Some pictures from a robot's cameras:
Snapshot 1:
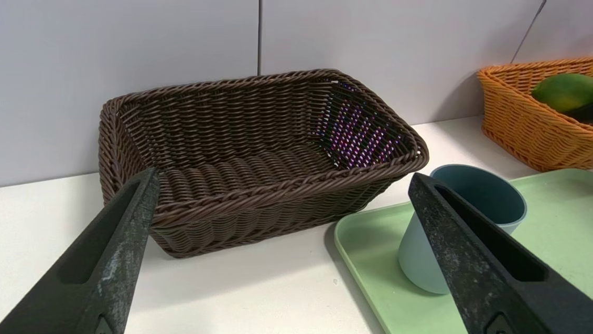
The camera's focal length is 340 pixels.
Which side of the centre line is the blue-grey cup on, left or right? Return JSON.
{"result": "right"}

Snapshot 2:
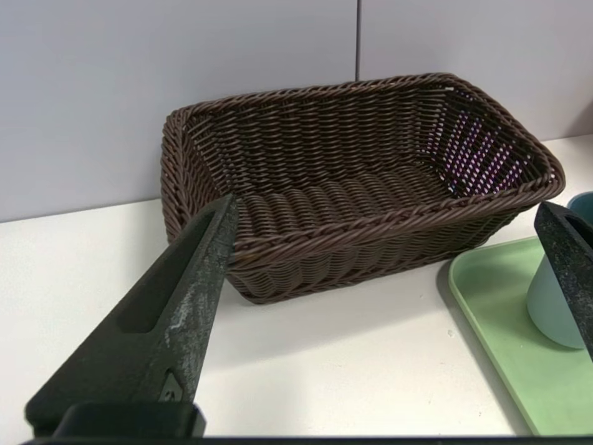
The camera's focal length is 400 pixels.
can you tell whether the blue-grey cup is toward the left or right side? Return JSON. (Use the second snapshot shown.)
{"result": "right"}

